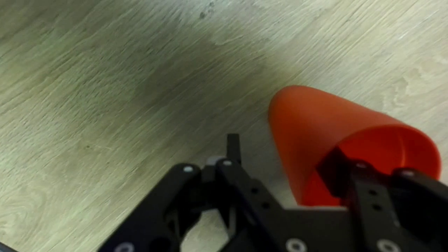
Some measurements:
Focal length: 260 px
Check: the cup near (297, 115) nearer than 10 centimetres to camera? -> nope
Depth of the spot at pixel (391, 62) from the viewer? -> around 25.5 centimetres
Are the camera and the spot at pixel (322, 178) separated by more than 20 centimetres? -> nope
